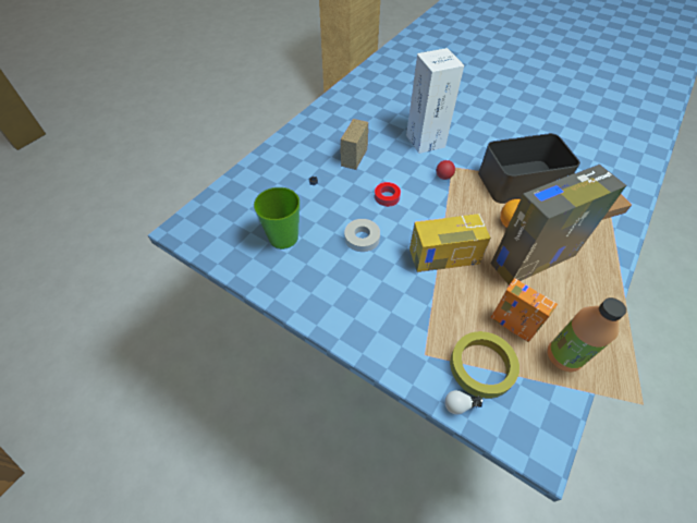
Of the bin near (525, 161) and the box near (554, 222), the one sitting further away is the bin.
Pixel (585, 233) is at a depth of 74cm.
Compared with pixel (689, 381), pixel (138, 231) is farther from the lens by 40cm.
The bin near (525, 161) and the box near (554, 222) are 38cm apart.
